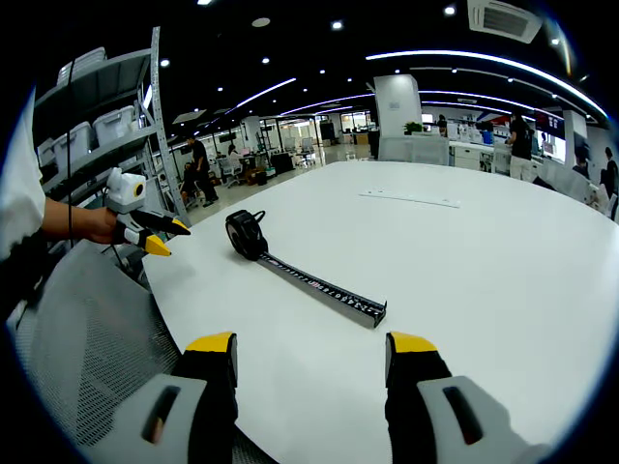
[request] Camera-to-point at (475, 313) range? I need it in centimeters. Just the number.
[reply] 17.5
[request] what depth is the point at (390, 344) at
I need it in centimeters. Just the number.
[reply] 8.6
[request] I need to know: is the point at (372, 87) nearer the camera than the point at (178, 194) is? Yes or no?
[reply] No.
